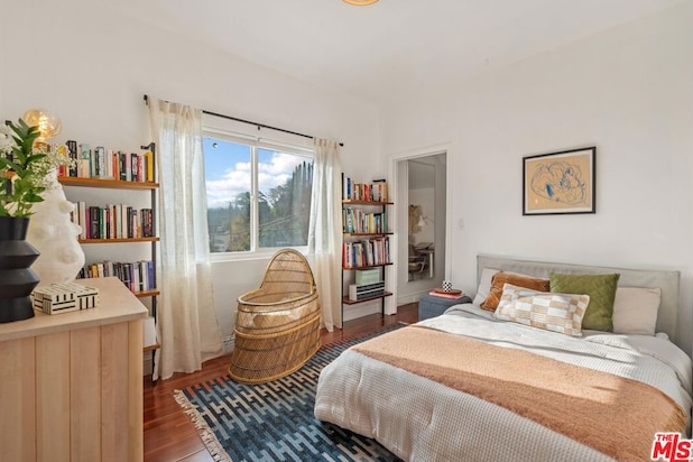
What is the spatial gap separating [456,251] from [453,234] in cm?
19

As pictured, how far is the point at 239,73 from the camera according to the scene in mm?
3237

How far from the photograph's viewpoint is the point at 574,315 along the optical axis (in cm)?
227

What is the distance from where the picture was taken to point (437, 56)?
3200 millimetres

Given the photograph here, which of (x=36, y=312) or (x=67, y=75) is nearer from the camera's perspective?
(x=36, y=312)

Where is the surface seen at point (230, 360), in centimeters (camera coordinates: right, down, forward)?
(-104, 116, 295)

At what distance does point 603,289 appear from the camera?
2.40 meters

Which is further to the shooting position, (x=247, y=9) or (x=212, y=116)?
(x=212, y=116)

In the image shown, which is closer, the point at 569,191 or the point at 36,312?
the point at 36,312

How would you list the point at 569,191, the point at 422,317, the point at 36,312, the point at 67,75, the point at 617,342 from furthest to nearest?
the point at 422,317 > the point at 569,191 > the point at 67,75 > the point at 617,342 > the point at 36,312

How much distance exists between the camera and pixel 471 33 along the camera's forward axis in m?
2.81

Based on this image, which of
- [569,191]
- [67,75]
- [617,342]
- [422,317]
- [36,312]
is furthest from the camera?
[422,317]

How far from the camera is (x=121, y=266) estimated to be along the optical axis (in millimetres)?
2400

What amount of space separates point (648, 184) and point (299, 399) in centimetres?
309

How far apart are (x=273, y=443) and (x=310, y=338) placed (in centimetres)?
115

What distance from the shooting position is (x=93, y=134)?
248cm

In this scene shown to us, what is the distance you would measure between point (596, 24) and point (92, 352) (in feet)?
12.7

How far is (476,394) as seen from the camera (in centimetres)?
148

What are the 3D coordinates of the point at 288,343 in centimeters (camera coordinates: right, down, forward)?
(-47, 92, 270)

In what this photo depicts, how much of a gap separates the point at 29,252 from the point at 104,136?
188cm

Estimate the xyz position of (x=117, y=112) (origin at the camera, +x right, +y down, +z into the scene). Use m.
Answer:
(-1.78, -0.92, 2.58)

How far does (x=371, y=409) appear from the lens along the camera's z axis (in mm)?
1752

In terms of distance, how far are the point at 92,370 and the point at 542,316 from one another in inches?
100
